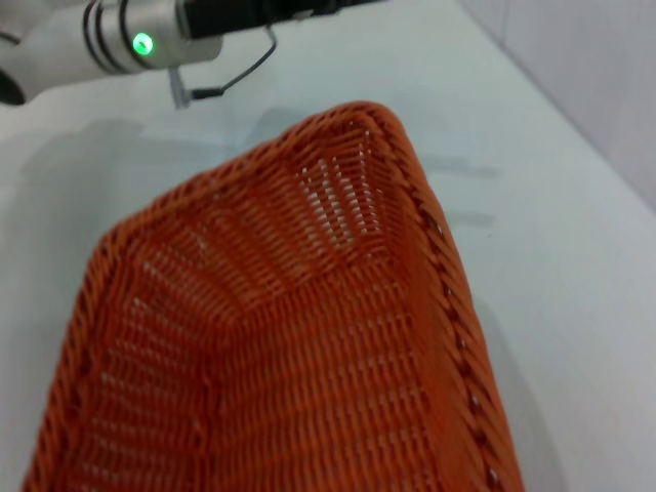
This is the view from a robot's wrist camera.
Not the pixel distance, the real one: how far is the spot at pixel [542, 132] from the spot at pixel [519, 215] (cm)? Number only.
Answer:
12.4
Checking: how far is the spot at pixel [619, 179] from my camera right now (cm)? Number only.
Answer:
52.0
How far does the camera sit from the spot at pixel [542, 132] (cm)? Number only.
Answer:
57.6
